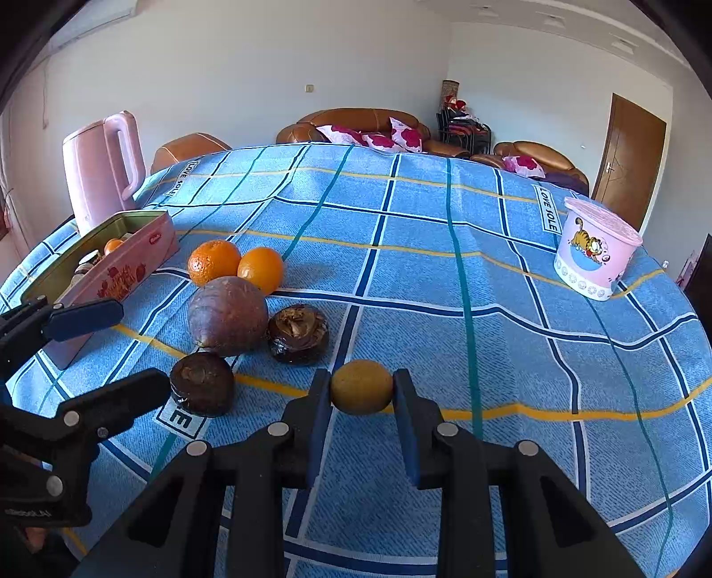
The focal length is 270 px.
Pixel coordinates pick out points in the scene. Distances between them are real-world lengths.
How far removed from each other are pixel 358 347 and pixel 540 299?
0.565 ft

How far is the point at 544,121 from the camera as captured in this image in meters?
2.426

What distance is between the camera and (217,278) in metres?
0.140

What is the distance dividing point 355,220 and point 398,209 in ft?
0.201

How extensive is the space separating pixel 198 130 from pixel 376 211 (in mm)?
2323

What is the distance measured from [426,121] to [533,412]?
431.6 centimetres

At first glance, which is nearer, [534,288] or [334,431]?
[334,431]

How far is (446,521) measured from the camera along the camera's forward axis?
0.045 metres

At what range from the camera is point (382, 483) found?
103mm

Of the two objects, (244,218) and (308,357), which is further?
(244,218)

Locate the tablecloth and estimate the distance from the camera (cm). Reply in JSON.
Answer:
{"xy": [490, 276], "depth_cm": 21.6}

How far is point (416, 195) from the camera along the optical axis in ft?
1.095

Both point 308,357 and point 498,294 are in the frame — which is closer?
point 308,357

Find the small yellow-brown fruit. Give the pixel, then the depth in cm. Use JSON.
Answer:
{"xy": [362, 387], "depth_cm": 10.6}

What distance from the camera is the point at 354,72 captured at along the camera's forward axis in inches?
87.32

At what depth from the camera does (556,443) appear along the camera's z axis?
0.108 metres

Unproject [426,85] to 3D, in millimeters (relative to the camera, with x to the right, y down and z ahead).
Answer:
(976, -3200, 2905)

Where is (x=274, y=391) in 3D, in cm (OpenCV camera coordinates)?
(-4.6, 4.7, 14.1)

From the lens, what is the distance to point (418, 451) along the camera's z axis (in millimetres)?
71
